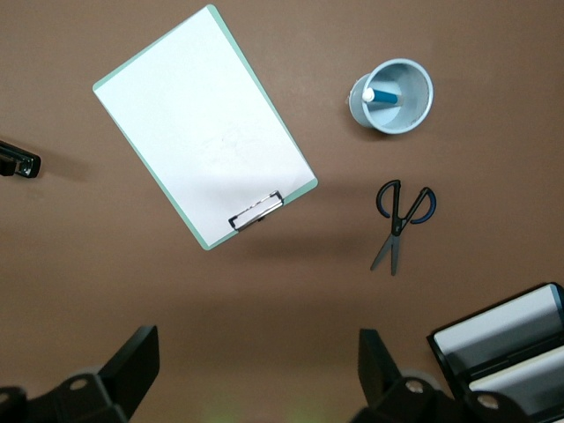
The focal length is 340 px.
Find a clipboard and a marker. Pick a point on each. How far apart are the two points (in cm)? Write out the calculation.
Clipboard: pixel (189, 103), depth: about 52.0 cm
Marker: pixel (371, 96), depth: about 40.7 cm
Gap in the image plane: about 25.1 cm
Depth gap = 52.0 - 40.7 = 11.3 cm
Total distance = sqrt(gap in the image plane^2 + depth gap^2) = sqrt(25.1^2 + 11.3^2) = 27.5 cm
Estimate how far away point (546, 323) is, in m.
0.587
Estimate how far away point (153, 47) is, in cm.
50.1
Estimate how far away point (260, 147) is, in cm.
53.5
